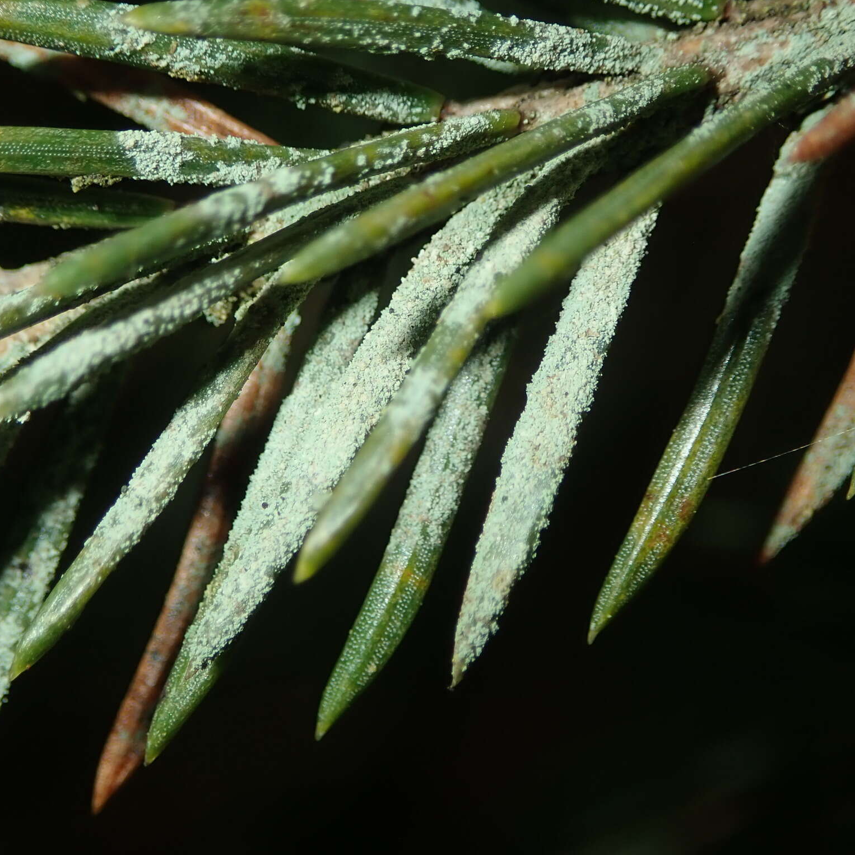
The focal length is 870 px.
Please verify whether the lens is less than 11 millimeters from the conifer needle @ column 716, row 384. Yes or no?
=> no
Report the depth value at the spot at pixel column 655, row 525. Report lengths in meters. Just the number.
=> 0.023
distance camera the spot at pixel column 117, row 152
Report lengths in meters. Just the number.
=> 0.021
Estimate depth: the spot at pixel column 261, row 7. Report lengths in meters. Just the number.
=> 0.018
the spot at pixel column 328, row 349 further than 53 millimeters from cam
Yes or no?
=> no
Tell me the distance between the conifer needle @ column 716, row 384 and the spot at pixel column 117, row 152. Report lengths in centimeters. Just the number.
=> 1.6
